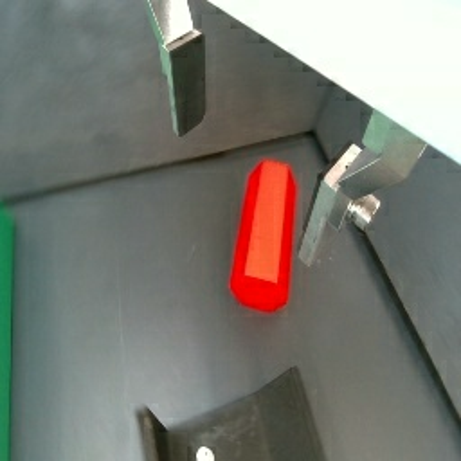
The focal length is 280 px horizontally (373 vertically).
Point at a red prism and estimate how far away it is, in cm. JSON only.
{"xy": [262, 271], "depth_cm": 22.7}
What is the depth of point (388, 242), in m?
0.27
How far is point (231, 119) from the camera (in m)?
0.33
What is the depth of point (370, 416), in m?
0.22
